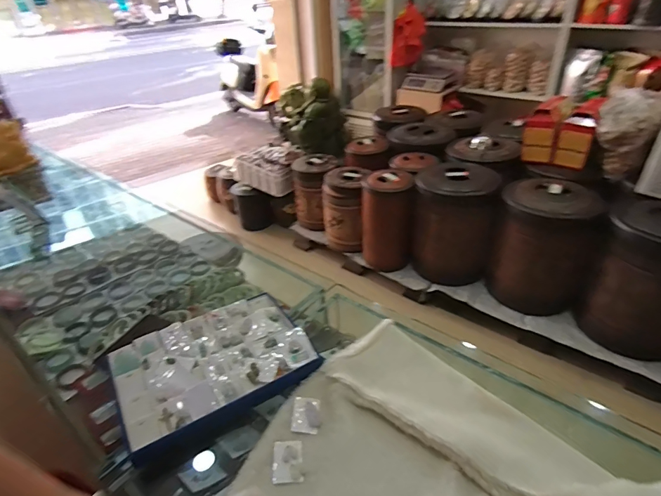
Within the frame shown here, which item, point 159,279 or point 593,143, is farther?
point 593,143

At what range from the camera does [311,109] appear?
2673mm

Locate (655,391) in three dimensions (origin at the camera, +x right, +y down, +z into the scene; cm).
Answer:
(128.4, 56.8, 167.0)

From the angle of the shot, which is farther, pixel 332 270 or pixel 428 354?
pixel 332 270

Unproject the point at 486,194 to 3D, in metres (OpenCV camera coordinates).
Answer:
(0.707, -0.245, 1.892)

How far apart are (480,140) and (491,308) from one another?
87.9 centimetres

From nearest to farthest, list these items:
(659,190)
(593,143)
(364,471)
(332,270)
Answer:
(364,471) → (659,190) → (593,143) → (332,270)

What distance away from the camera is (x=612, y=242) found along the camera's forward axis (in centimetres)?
158.6

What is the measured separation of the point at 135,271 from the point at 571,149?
190.0cm

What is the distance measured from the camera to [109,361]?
772mm

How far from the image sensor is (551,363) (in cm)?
185.9

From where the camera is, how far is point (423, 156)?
2235 mm

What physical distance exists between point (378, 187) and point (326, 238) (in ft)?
1.914

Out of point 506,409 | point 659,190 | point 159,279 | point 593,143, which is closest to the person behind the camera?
point 506,409

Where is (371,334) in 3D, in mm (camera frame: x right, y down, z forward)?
(83, 173, 832)

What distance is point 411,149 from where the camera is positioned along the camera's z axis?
232.2 cm

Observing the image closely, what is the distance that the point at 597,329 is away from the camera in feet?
5.701

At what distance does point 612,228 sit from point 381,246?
1.050m

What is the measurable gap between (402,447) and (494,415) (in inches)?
6.57

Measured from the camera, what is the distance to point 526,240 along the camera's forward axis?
72.65 inches

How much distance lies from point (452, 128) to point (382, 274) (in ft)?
3.358

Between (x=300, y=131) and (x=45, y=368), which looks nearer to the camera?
(x=45, y=368)

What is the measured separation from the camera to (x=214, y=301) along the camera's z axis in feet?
3.441
